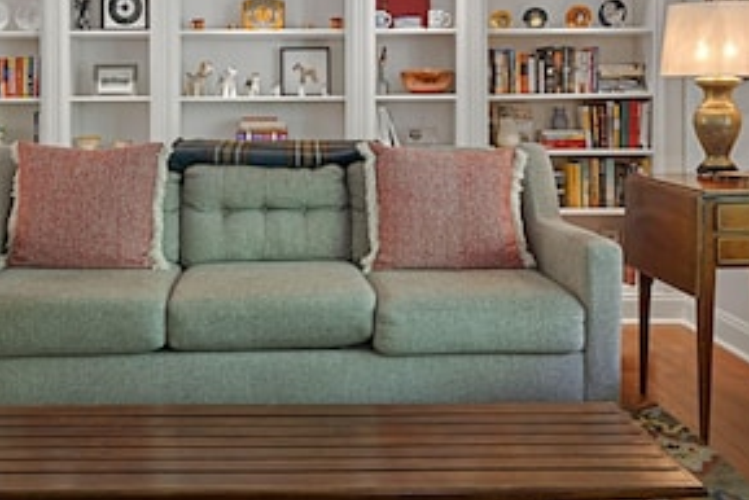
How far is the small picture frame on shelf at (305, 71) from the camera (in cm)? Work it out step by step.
Edges: (278, 71), (330, 71)
Physical span ≈ 27.3 cm
Apparent span = 330 − 278 = 52 px
Focal length ≈ 990 px
Distance = focal length × physical span / apparent span = 990 × 27.3 / 52 = 519.8 cm
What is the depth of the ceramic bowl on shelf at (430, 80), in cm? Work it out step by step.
Edges: (401, 81), (454, 81)
Physical span ≈ 27.2 cm
Apparent span = 454 − 401 = 53 px
Distance = focal length × physical span / apparent span = 990 × 27.2 / 53 = 508.1 cm
